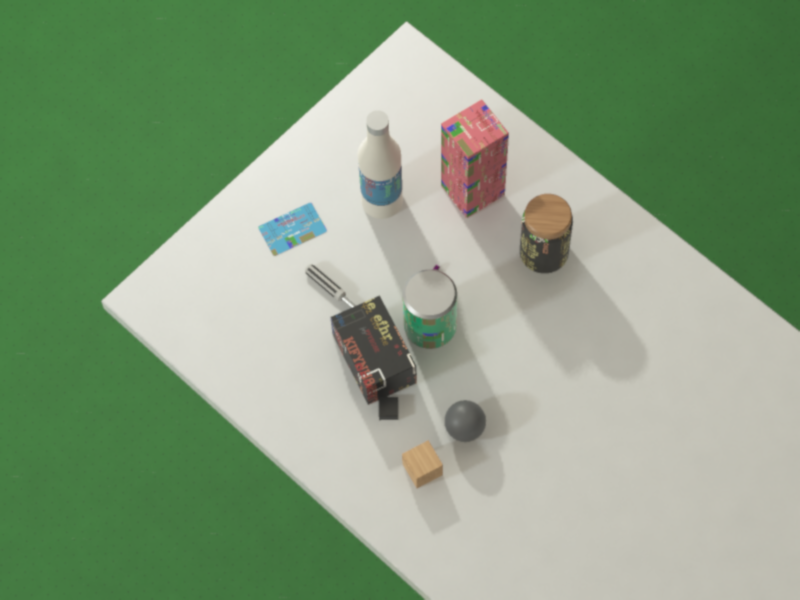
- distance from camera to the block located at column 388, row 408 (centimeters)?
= 267
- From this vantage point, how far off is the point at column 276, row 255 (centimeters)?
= 278
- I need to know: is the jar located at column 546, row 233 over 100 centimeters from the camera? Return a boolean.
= true
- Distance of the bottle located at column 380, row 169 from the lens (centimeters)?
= 267
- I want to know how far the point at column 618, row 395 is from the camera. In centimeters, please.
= 268
